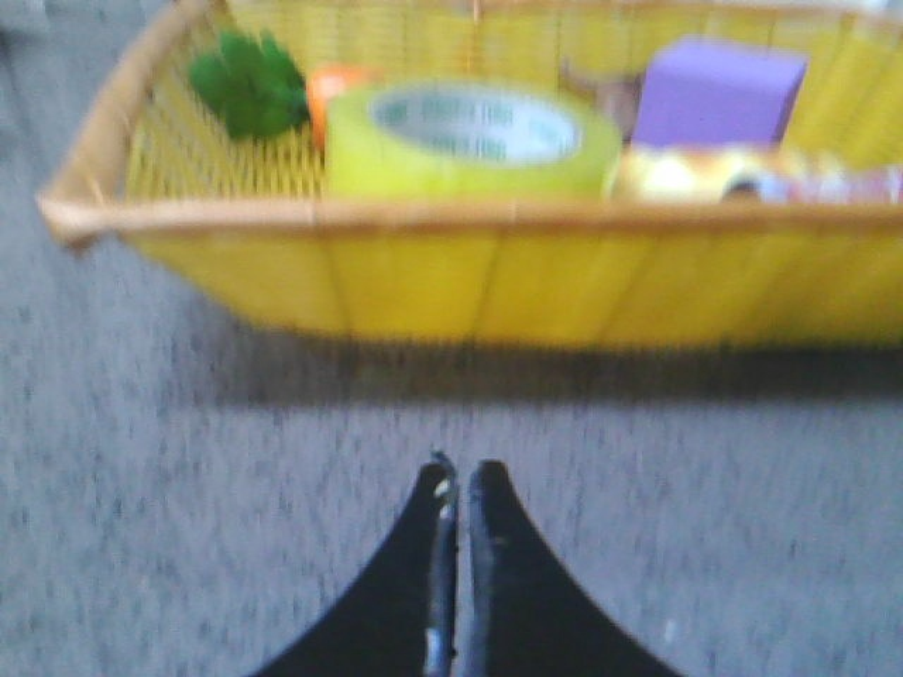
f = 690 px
(1) How much distance separates the camera from the tape at pixel (473, 138) (centimetres)?
Solution: ~30.6 centimetres
(2) How far from the tips of my gripper is the yellow basket at pixel (466, 275) (centimetres)?
Solution: ~9.0 centimetres
(3) Looking at the image, how far left or right of the fingertips is the tape at pixel (473, 138) (centimetres)?
Solution: right: 1.0 centimetres
(4) How big a vertical shift, in the gripper frame, aims the gripper at the tape at pixel (473, 138) (centimetres)?
Solution: up: 4.0 centimetres
